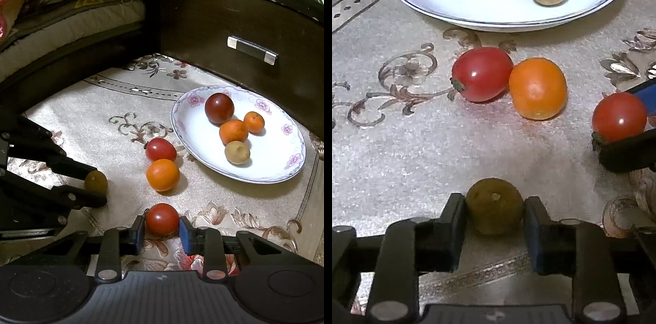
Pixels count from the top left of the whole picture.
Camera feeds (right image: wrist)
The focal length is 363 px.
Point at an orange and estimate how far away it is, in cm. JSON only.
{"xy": [537, 88], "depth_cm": 18.1}
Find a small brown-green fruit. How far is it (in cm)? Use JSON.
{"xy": [494, 205], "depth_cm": 14.7}
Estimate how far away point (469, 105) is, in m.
0.21
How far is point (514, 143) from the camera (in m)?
0.19
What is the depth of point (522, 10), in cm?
24.2
